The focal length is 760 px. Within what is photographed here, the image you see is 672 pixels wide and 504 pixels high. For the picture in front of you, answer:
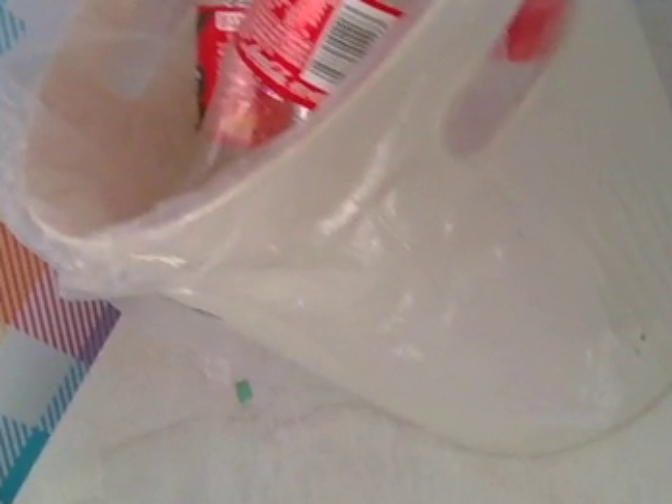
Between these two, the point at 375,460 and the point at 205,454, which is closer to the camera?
the point at 375,460

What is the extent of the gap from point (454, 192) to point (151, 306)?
0.546 meters

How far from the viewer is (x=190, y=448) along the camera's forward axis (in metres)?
0.615

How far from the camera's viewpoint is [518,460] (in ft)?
1.491

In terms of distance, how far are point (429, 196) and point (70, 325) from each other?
2.086 feet

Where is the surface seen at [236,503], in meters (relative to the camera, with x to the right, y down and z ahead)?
(-0.075, 0.188, 0.558)

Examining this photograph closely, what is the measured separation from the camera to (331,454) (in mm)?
530

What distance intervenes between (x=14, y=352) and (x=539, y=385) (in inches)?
22.71

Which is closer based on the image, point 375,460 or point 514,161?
point 514,161

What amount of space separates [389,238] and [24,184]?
6.41 inches

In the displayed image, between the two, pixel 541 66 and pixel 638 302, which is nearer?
pixel 541 66

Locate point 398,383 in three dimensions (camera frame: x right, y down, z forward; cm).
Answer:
(2.8, 5.9, 34.4)

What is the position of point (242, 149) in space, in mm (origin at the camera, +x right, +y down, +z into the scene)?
(-36, -39, 293)

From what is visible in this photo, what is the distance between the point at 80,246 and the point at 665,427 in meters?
0.321

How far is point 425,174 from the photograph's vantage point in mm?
243

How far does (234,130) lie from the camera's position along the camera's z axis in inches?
11.50

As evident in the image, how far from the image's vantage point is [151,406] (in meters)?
0.670

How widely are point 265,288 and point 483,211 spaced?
0.079 meters

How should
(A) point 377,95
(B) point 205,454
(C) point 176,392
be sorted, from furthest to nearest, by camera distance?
(C) point 176,392, (B) point 205,454, (A) point 377,95

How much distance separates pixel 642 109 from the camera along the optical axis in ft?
1.021

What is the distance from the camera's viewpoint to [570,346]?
35.1 cm

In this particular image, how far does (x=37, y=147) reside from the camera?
1.080 ft

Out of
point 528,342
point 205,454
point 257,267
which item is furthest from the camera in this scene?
point 205,454
